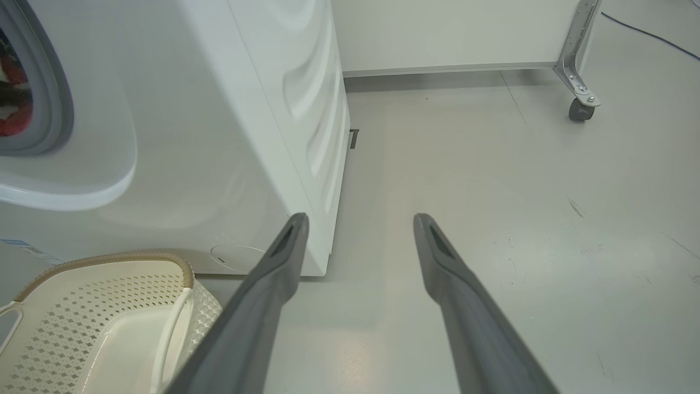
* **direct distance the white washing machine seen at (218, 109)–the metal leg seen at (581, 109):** 28.2 inches
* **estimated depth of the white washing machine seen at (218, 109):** 7.6 inches
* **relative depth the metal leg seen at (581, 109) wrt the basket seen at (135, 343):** 5.7 inches
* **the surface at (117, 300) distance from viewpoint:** 16.2 inches
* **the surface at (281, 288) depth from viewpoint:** 3.1 inches
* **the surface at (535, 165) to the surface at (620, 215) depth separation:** 3.7 inches
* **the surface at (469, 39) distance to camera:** 24.0 inches
